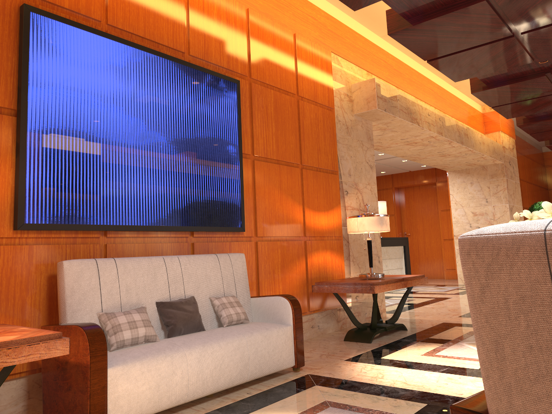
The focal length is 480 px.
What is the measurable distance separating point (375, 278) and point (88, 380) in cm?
338

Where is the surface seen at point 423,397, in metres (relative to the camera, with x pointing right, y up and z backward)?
(0.91, -1.29, -2.95)

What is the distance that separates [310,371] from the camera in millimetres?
3708

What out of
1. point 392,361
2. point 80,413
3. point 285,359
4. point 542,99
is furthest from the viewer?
point 542,99

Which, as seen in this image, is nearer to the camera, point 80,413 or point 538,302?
point 538,302

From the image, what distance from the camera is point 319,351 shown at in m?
4.43

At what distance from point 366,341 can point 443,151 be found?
5.60 meters

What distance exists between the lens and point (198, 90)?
4161mm

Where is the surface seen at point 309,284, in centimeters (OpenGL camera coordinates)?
(36, -105, -516)

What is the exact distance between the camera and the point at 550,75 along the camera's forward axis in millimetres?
6954

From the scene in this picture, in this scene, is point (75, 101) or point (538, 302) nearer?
point (538, 302)

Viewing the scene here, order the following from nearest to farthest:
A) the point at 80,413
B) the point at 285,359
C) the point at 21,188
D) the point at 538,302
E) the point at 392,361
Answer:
1. the point at 538,302
2. the point at 80,413
3. the point at 21,188
4. the point at 285,359
5. the point at 392,361

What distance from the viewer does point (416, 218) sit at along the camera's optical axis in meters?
14.0

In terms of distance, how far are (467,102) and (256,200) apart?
25.0 ft

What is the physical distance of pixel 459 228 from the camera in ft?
37.7

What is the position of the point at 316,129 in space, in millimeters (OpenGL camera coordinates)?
(481, 694, -5640)

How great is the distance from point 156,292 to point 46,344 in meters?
1.17

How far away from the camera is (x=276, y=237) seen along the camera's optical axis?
4864mm

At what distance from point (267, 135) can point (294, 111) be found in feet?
1.99

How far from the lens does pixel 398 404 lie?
2.84m

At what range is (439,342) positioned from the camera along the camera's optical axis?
181 inches

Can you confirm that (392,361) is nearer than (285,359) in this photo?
No

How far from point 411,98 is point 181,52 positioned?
4165mm
